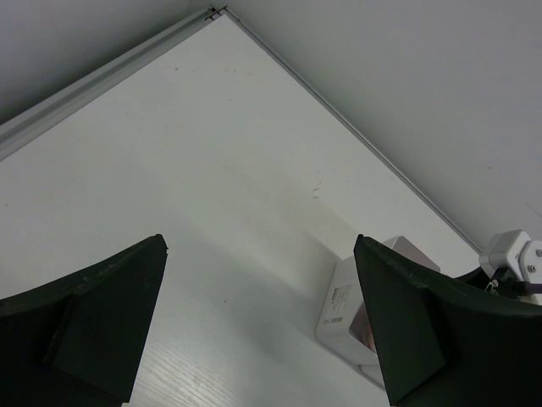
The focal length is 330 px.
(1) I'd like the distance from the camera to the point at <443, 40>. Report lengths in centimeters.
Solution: Approx. 61.1 cm
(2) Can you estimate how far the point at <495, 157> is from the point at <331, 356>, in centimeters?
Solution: Approx. 57.5 cm
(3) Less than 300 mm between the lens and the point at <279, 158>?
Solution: No
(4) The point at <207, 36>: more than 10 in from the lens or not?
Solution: Yes
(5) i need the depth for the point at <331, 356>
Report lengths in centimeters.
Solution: Approx. 48.6 cm
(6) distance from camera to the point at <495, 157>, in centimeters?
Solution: Approx. 72.8 cm
